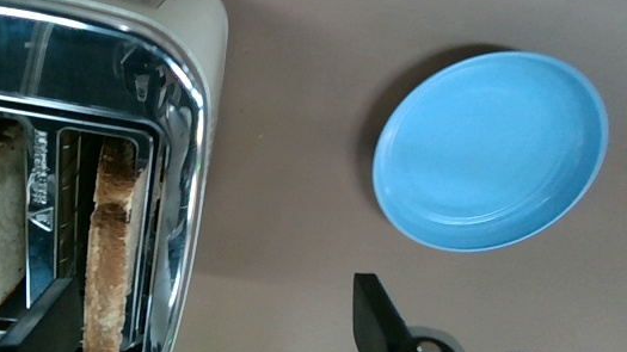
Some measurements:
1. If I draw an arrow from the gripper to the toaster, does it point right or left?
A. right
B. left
B. left
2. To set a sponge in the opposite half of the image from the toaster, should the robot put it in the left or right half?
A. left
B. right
B. right
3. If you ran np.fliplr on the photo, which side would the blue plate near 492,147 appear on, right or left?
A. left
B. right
A. left
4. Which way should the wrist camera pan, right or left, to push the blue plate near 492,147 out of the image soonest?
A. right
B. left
B. left
